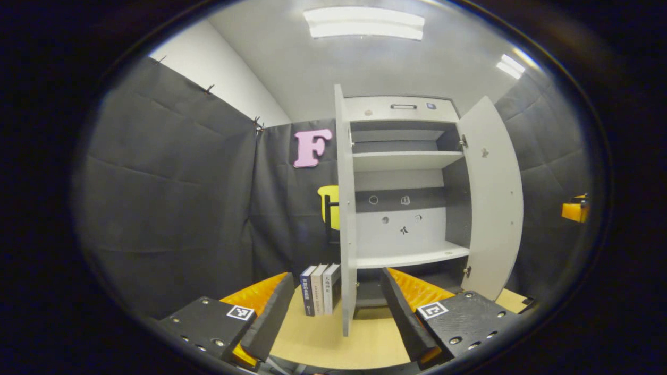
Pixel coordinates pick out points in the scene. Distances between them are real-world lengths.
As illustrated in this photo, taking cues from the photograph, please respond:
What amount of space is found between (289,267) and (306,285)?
402 millimetres

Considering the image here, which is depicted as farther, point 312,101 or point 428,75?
point 312,101

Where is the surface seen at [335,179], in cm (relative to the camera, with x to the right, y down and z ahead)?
(1.0, -4.6, 82.8)

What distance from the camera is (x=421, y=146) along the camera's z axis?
1.940ft

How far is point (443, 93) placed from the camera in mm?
1442

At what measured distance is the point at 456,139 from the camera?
421mm

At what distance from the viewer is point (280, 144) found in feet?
2.959

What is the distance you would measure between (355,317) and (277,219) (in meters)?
0.623

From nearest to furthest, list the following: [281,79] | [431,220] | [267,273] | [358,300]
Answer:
[358,300] → [431,220] → [267,273] → [281,79]

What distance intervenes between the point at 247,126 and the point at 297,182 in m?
0.619

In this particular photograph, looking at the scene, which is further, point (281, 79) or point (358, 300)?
point (281, 79)

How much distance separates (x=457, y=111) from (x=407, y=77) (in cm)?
148.7

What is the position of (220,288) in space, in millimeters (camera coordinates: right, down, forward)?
(-602, 602, 590)

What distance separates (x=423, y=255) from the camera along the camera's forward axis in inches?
16.19

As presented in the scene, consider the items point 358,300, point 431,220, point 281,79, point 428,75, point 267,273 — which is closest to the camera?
point 358,300

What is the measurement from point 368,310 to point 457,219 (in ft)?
1.453

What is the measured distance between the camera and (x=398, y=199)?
22.89 inches

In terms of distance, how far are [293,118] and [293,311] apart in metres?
3.092

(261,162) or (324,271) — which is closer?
(324,271)

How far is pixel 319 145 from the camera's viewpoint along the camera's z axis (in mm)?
878

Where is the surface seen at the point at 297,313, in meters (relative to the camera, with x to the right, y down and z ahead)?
(-0.125, 0.494, 0.426)

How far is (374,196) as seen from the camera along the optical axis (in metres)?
0.591

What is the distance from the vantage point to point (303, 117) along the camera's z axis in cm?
277.1
